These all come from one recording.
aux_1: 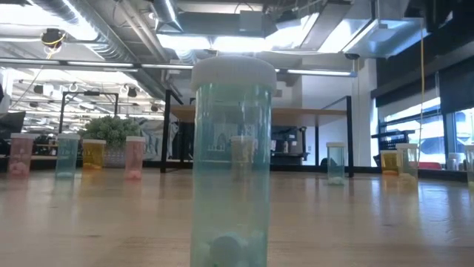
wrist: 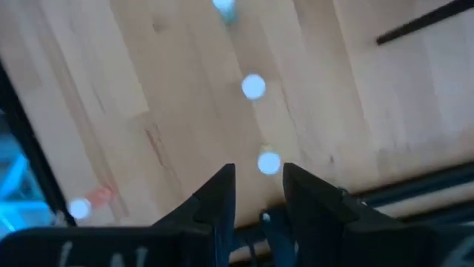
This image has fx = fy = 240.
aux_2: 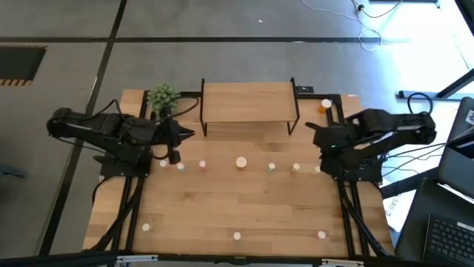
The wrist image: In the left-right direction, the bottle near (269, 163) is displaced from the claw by 3.0 centimeters right.
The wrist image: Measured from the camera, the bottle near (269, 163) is 28.3 centimeters away.
